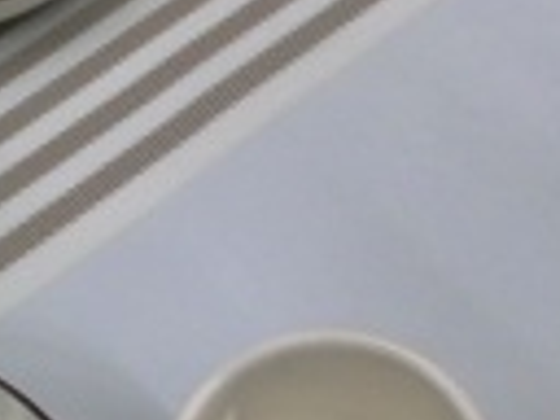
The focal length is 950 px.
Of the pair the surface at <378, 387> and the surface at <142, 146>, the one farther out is the surface at <142, 146>.
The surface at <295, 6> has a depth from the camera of 0.341 m.
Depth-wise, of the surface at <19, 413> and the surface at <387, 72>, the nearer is the surface at <19, 413>.
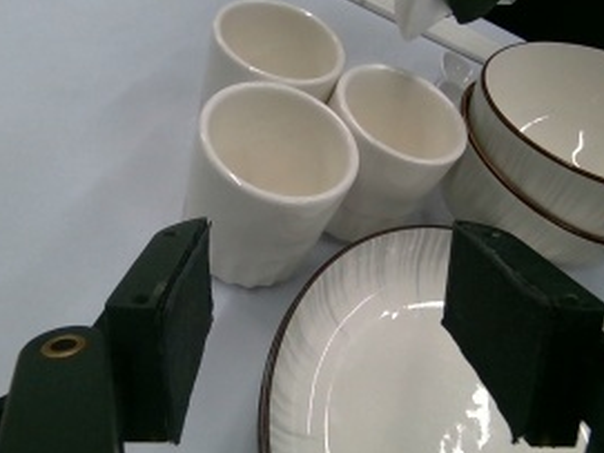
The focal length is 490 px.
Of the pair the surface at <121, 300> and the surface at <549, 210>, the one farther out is the surface at <549, 210>.
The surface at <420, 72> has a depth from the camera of 0.374 m.
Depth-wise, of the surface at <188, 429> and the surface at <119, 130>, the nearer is the surface at <188, 429>.
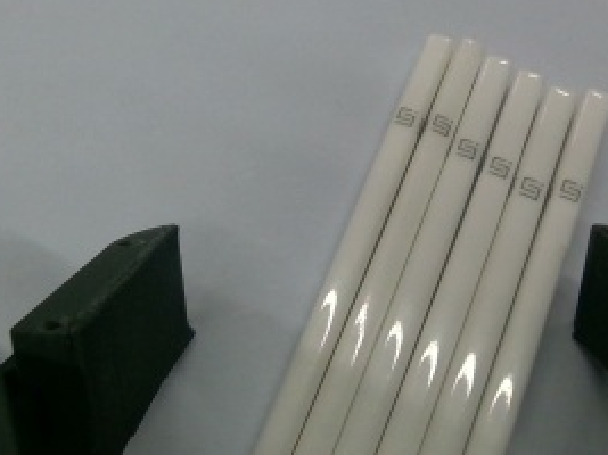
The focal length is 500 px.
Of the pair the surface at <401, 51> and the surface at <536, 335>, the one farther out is the surface at <401, 51>.
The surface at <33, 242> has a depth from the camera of 0.115 m.
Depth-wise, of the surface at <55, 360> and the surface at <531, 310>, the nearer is the surface at <55, 360>.
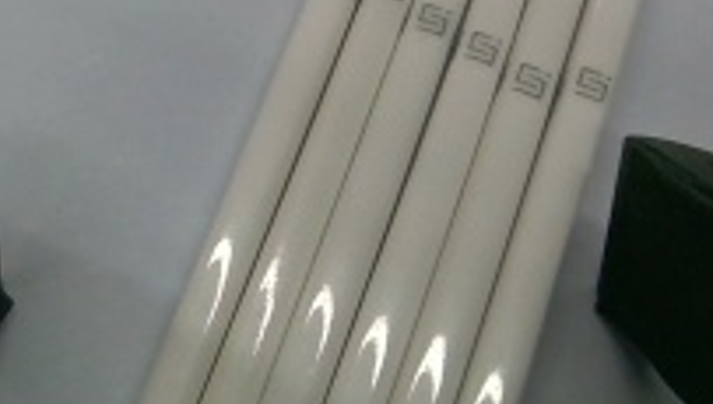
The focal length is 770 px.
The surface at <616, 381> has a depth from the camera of 0.103 m.
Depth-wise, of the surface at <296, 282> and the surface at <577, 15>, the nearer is the surface at <296, 282>.
